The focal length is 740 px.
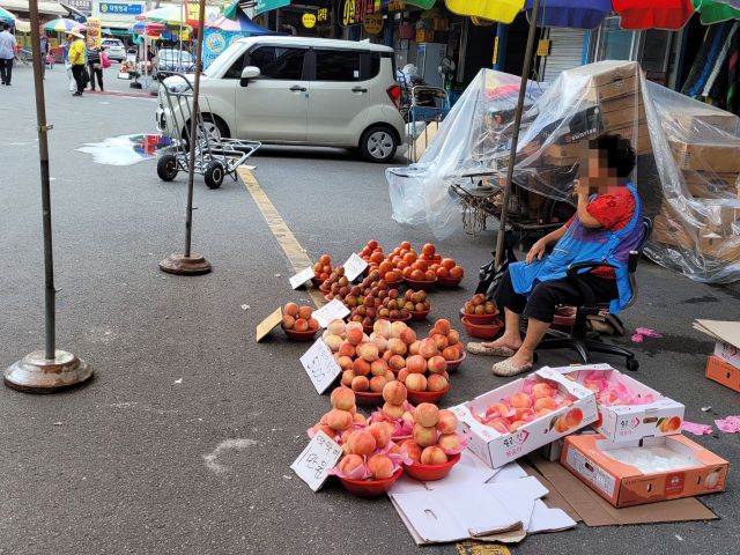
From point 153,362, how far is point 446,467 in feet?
6.62

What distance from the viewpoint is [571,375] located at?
3936 millimetres

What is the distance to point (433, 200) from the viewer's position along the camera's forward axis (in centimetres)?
760

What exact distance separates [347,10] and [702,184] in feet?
45.5

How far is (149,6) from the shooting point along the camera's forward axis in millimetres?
55750

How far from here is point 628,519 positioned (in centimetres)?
307

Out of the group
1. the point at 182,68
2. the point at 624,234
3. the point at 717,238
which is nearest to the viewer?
the point at 624,234

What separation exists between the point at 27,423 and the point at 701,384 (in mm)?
3919

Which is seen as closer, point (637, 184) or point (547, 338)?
point (547, 338)

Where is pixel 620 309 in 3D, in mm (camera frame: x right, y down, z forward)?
(1575, 200, 4652)

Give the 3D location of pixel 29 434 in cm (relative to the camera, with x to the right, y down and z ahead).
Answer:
(-158, 73, 343)

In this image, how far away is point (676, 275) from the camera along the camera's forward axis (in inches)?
290

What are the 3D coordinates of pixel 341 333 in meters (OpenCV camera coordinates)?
(-0.17, 0.33, 4.41)

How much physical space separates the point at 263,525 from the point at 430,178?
5137 mm

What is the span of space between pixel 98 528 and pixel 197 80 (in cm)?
399

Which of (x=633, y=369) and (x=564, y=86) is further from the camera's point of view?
(x=564, y=86)

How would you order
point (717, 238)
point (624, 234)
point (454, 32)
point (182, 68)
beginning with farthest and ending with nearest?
point (182, 68) → point (454, 32) → point (717, 238) → point (624, 234)

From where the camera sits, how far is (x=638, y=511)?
10.3ft

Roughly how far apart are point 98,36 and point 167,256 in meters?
30.8

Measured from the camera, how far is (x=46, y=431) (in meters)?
3.47

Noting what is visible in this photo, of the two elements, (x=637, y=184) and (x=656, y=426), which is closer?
(x=656, y=426)

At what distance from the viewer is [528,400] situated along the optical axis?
364 centimetres

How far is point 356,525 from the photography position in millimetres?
2943
